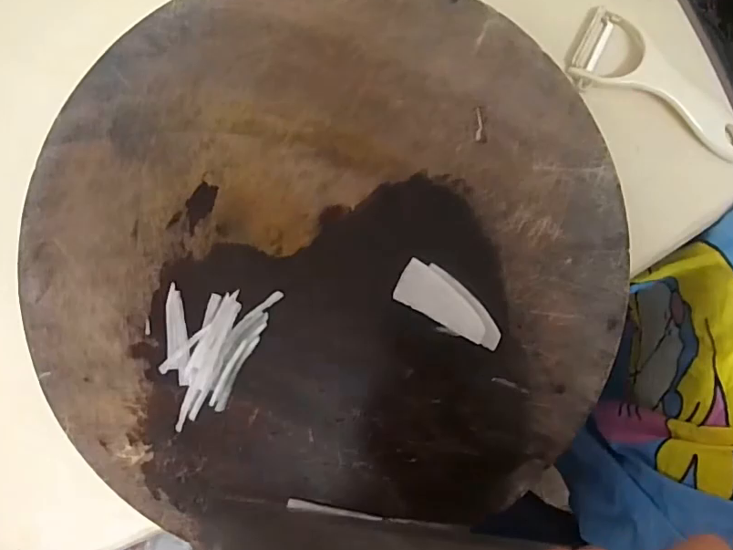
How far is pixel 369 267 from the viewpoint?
25.5 cm

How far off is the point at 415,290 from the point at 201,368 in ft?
0.34

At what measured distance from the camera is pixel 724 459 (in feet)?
0.90

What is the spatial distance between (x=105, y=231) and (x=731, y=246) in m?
0.34

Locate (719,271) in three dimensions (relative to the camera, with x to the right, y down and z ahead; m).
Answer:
(0.207, -0.007, 0.282)

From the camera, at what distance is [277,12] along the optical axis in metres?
0.27

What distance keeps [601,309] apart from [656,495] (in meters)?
0.16

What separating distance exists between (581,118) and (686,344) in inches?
6.64

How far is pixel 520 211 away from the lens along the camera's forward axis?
0.829 ft

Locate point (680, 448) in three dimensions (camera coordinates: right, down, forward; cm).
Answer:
(20.2, 10.3, 30.4)

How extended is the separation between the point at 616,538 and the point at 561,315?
20.5cm

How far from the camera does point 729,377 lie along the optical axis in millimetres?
276

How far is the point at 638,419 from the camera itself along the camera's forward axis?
0.35 m

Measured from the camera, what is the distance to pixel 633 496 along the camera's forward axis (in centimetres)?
33.1

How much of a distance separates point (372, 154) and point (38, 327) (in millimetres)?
190

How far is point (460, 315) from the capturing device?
0.804 ft

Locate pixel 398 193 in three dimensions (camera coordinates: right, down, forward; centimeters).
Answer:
(1.5, -3.8, 25.7)

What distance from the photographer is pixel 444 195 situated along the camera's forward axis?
0.26 meters
